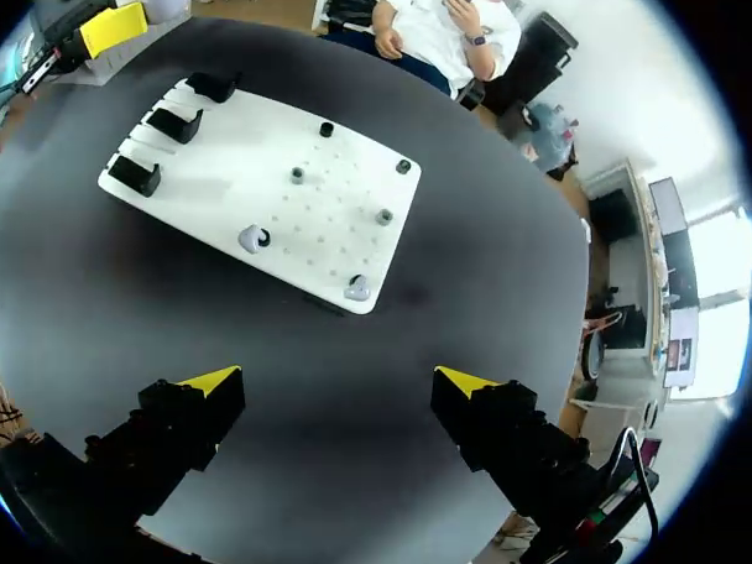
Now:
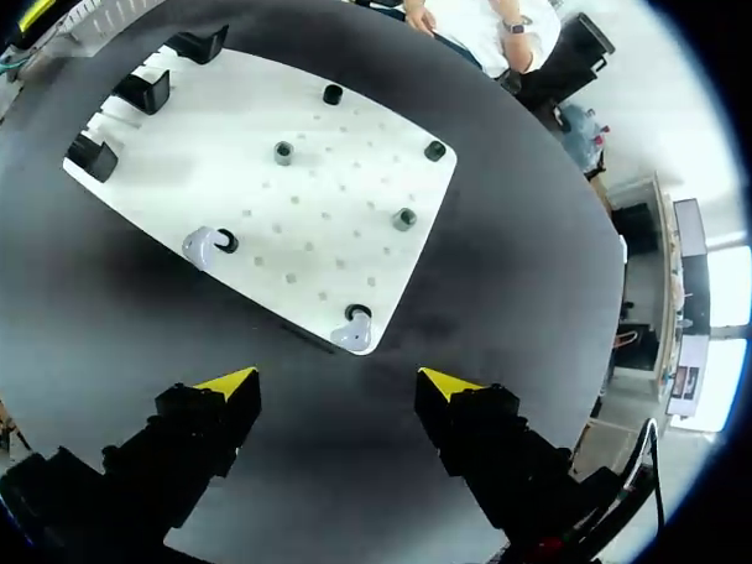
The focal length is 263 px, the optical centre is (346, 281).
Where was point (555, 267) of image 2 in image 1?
[514, 248]
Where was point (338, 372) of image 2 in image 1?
[347, 331]
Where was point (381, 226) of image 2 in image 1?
[369, 223]
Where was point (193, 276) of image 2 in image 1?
[234, 268]
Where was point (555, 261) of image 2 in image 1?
[513, 243]
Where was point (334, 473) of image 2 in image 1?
[351, 421]
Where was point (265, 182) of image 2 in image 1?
[284, 196]
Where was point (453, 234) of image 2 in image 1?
[422, 227]
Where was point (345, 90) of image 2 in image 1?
[335, 126]
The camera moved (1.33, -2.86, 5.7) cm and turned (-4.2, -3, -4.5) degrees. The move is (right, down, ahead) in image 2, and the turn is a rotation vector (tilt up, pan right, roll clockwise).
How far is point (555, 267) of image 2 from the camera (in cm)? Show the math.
Match in image 1: (514, 248)
Lens distortion: too large to triangulate
Depth by eye ≈ 19.4 cm
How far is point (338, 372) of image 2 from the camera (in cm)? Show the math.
Match in image 1: (347, 331)
Lens distortion: small
Corrected for the turn = (347, 331) rotated by (4.2, 3, 4.5) degrees = (358, 312)
Shift in y = 312 − 372 = -60 px
Pixels from centre = 312 − 281 = 31 px
Depth = (focal length × move down − pixels from centre × move ahead) / shift = (263 × (-2.86) − 31 × 5.7) / (-60) = (-752.18 − 176.7) / (-60) = -928.88 / (-60) = 15.5 cm
